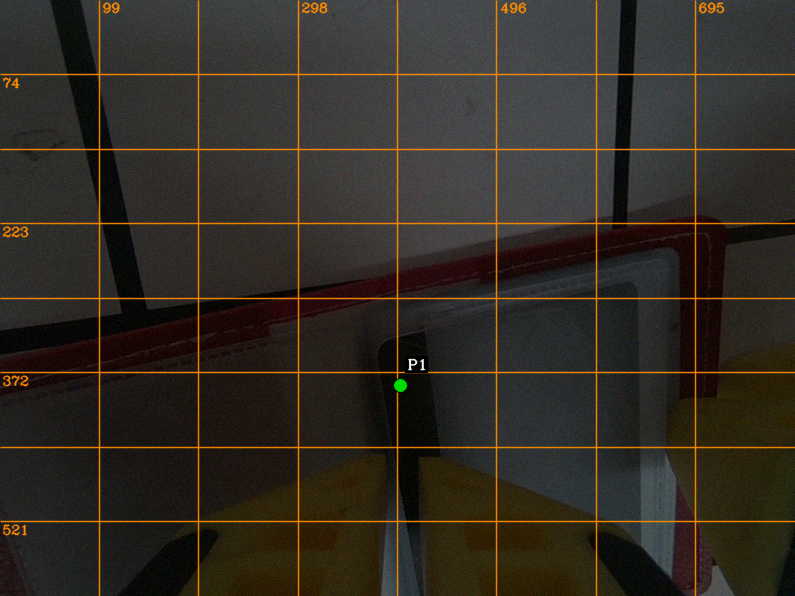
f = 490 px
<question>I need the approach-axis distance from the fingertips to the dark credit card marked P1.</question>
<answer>1.0 centimetres.</answer>
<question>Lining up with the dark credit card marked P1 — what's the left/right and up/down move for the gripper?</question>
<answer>Left by 0.0 centimetres; up by 1.5 centimetres.</answer>
